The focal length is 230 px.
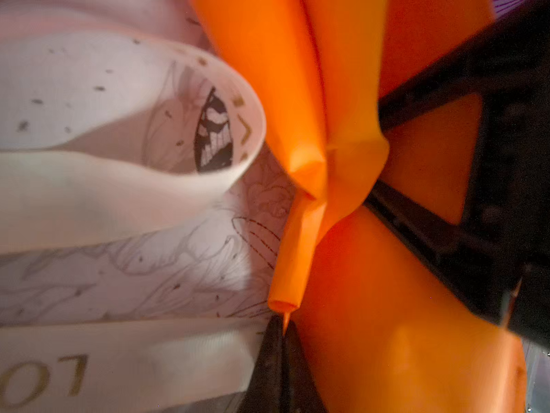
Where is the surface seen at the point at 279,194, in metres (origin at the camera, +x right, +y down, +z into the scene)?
(0.002, -0.005, 0.100)

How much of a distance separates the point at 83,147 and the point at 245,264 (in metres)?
0.061

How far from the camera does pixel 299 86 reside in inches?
2.54

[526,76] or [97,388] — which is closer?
[526,76]

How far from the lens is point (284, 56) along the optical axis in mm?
61

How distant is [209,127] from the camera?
0.083 m

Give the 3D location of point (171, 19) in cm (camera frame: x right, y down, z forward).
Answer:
(-3.4, -5.8, 7.6)

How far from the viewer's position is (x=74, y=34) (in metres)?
0.063

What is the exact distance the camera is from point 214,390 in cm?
8.5

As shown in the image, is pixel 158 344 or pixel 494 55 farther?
pixel 158 344

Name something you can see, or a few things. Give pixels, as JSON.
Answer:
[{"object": "cream ribbon", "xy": [107, 200]}, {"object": "orange paper", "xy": [393, 322]}]

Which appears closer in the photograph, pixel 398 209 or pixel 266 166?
pixel 398 209

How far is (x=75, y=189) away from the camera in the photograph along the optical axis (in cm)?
6.2

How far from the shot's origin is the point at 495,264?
5.3cm

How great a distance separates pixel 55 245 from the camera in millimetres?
62

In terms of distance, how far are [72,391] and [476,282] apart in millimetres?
109

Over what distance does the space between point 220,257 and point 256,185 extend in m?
0.030
